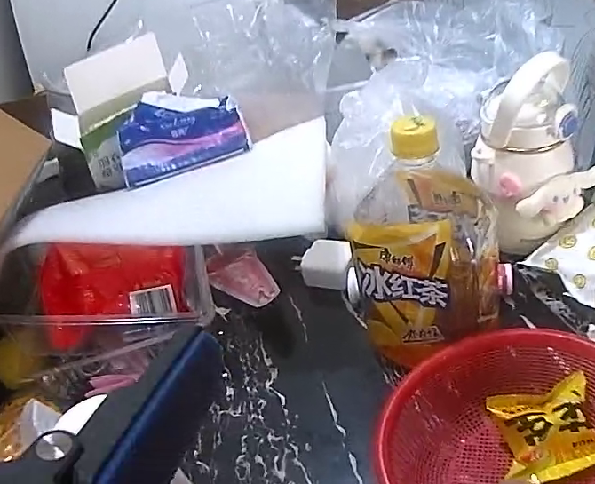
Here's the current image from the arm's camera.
[request] What's the distance between the surface at column 145, row 191 and the surface at column 118, row 428? [cm] A rough figure will do. Spell it out.
[reply] Forty-eight centimetres.
[request] What's the distance between the surface at column 559, row 46 and the surface at column 201, row 35? [cm] A rough figure will do. Spell it out.
[reply] Forty-four centimetres.
[request] What's the distance between the surface at column 108, row 80 and the surface at column 587, row 237? [cm] A rough figure will do. Spell it out.
[reply] Fifty-five centimetres.
